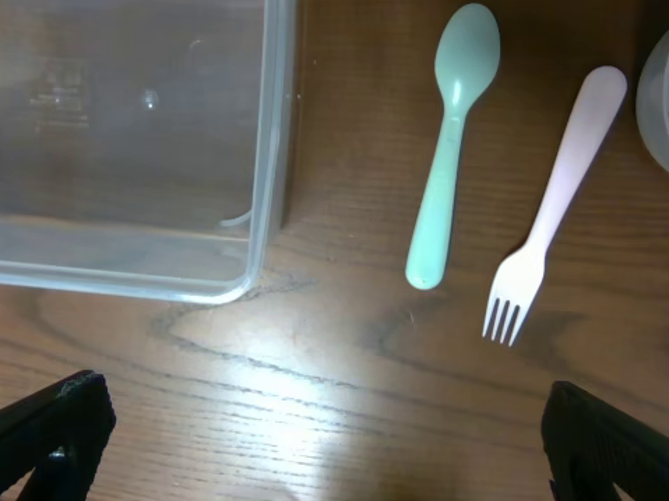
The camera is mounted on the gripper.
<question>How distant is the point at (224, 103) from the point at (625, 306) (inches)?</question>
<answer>10.3 inches.</answer>
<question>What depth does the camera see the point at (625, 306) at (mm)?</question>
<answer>266 millimeters.</answer>
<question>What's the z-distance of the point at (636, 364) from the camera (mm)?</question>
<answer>271 millimeters.</answer>
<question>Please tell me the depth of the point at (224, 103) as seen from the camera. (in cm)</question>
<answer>26.5 centimeters.</answer>
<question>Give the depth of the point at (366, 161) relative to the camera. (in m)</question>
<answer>0.265 meters.</answer>
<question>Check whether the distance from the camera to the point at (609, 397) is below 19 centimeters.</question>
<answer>No.</answer>
